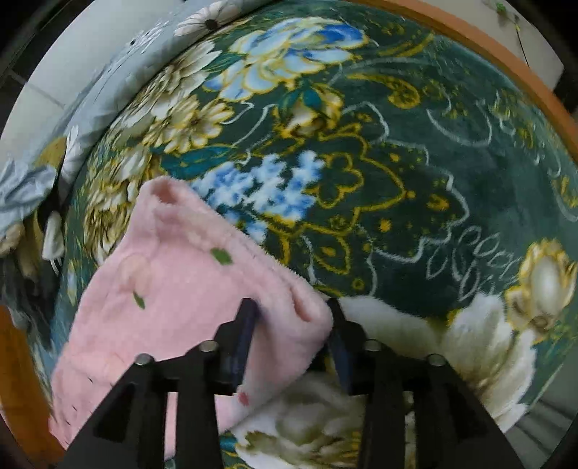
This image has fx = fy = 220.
**Camera-to-blanket seen at (415, 180) range? (Unit: cm)**
The z-distance from the camera to the blanket seen at (415, 180) is 12.4 centimetres.

**Compute the norm of the vector from the spot at (383, 237) to the blanket seen at (415, 180). (Unit: cm)**
Measured point to point, the spot at (383, 237) and the blanket seen at (415, 180) are 4.6 centimetres apart.

**Which one is less deep in the scene, the spot at (242, 107) or the spot at (383, 237)?**
Checking the spot at (242, 107) against the spot at (383, 237), the one with less depth is the spot at (383, 237).

**Estimate the extra distance from the camera to the spot at (369, 232) compared with the spot at (357, 382). (Unit: cm)**
How much farther the spot at (369, 232) is than the spot at (357, 382) from the camera: 6.5 centimetres.

